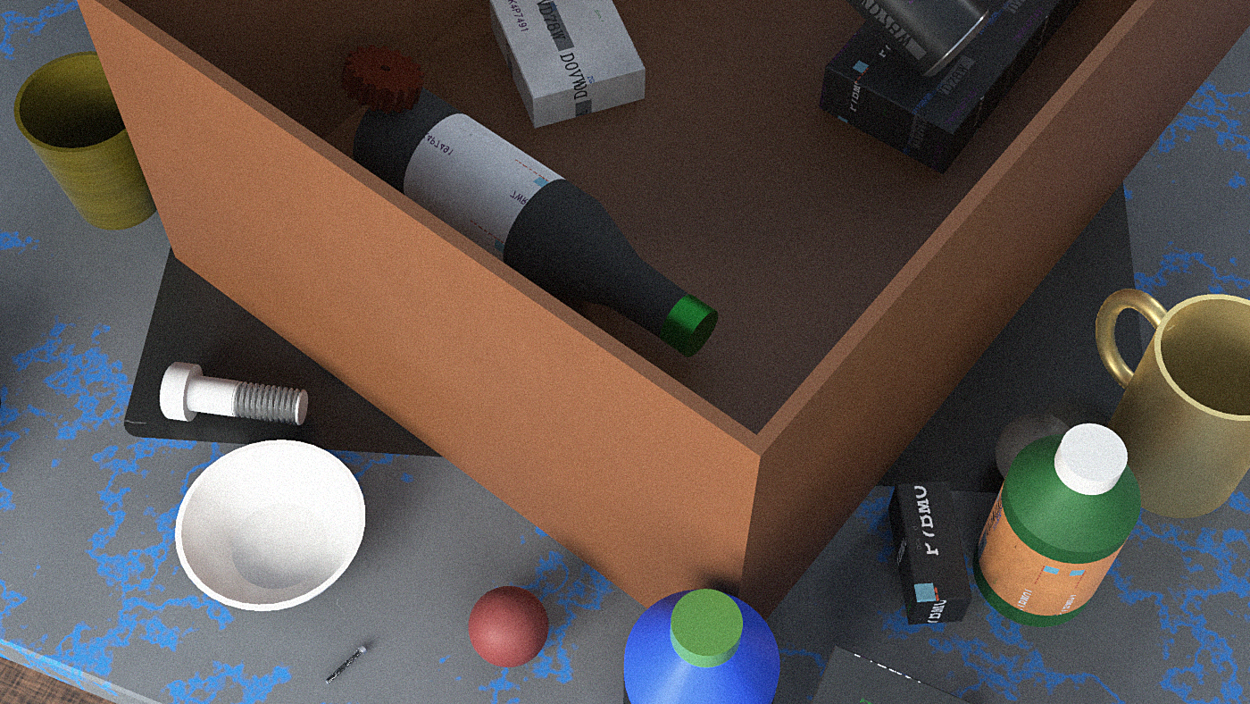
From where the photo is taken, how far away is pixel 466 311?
2.396ft

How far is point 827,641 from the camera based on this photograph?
2.734ft

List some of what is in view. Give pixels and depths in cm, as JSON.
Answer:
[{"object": "cup", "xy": [83, 119], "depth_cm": 95.9}, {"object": "box", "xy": [929, 553], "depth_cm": 82.7}]

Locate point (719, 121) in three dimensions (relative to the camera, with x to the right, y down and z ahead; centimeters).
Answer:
(5.8, -14.1, 101.1)

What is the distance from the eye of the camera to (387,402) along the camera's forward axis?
0.89 m

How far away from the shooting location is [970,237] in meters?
0.73

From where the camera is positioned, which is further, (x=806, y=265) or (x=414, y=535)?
(x=806, y=265)

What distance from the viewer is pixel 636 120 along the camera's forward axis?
1.01 meters

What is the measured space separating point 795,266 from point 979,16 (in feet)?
0.58

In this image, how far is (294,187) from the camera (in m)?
0.76

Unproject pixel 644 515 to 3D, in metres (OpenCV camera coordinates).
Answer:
(0.009, 0.075, 0.758)

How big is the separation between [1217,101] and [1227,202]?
0.08 metres

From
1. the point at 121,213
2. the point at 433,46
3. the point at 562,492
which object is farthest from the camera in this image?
the point at 433,46

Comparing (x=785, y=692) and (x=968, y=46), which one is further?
(x=968, y=46)

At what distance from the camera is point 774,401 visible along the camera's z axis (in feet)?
2.97

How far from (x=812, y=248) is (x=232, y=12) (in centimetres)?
34.9

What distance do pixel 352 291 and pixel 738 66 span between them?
1.118 ft

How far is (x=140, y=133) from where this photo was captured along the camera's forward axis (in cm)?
85.0
